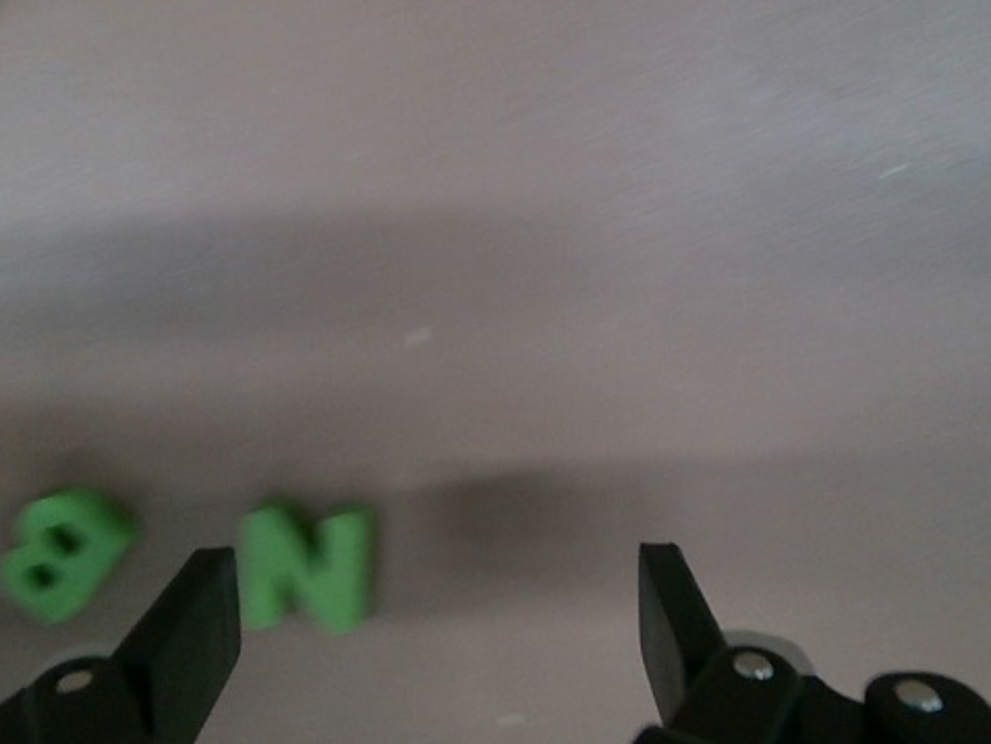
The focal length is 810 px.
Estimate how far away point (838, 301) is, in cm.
19.8
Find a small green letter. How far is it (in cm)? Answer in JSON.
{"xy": [77, 533], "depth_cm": 21.0}
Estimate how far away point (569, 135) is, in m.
0.198
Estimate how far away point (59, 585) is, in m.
0.206
